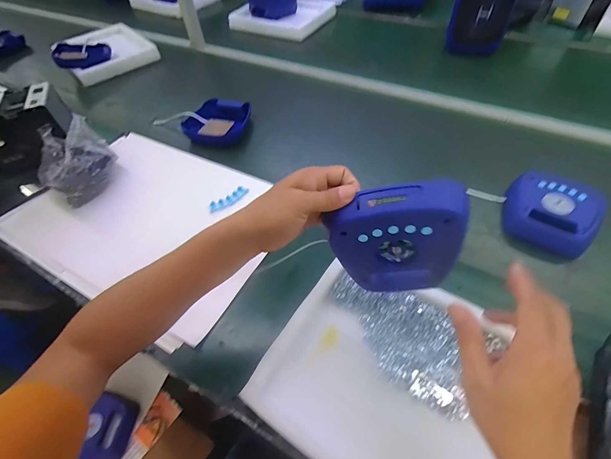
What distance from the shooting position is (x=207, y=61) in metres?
1.367

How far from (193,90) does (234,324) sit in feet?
3.993

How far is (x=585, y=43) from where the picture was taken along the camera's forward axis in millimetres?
1102

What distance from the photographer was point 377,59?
1.239 m

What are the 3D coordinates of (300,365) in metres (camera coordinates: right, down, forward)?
(-0.008, 0.199, 0.475)

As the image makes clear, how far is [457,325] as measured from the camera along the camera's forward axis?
0.315 m

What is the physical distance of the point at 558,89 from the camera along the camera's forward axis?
3.905 feet

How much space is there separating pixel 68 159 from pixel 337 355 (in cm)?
68.8

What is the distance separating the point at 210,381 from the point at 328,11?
142.9 cm

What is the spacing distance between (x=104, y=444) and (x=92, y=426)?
53 millimetres

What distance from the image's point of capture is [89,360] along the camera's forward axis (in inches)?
14.32

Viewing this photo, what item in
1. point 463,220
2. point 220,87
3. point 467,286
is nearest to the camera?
point 463,220

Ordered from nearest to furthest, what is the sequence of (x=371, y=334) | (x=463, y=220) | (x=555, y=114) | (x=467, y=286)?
(x=463, y=220), (x=371, y=334), (x=467, y=286), (x=555, y=114)

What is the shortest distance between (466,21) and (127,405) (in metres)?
1.476

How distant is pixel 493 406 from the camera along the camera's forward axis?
0.886 ft

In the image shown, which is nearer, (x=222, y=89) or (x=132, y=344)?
(x=132, y=344)

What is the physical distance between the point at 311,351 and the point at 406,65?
3.788 ft

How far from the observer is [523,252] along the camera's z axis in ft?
1.992

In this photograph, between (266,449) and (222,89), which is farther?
(222,89)

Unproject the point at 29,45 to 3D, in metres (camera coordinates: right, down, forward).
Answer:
(-1.252, -0.833, 1.473)

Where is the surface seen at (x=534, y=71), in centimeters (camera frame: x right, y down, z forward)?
(83.0, -57.3, 117.9)

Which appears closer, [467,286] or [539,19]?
[467,286]

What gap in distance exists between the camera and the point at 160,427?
80.7cm
